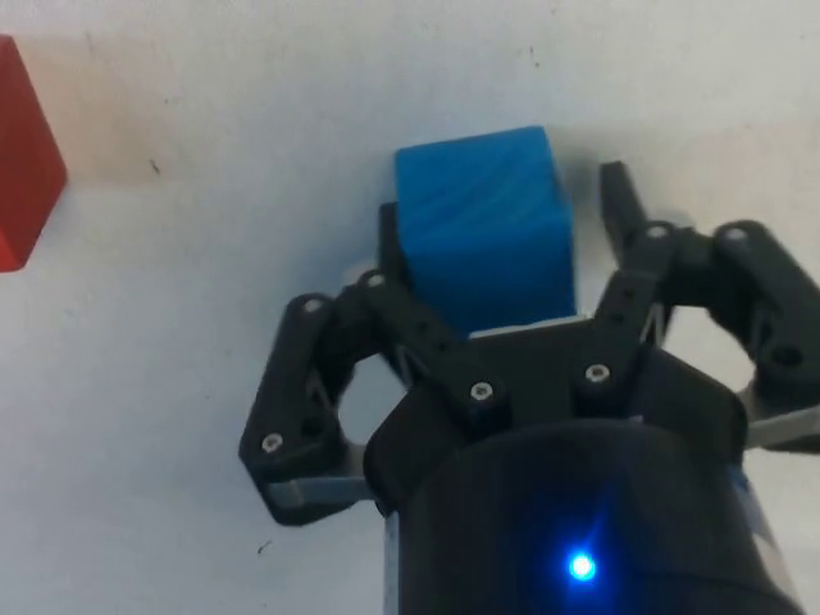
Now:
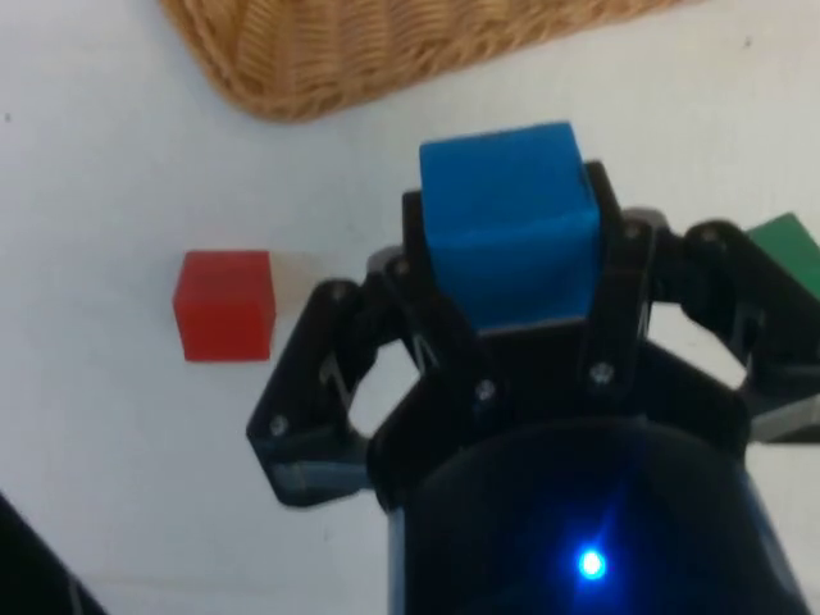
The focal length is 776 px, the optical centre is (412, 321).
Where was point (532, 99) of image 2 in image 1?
out of view
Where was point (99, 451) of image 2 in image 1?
out of view
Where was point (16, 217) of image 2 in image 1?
out of view
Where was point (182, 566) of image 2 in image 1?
[59, 594]
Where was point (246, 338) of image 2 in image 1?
out of view
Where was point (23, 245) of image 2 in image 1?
out of view
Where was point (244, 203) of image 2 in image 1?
out of view
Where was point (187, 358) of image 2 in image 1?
out of view
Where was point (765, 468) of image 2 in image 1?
out of view
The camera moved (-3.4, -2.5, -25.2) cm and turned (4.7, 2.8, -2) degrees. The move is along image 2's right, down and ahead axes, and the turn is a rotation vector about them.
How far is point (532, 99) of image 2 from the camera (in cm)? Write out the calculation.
Match in image 1: out of view, so can't triangulate
Depth by eye ≈ 41.8 cm
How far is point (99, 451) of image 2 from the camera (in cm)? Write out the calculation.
Match in image 1: out of view, so can't triangulate
Depth by eye ≈ 58.6 cm
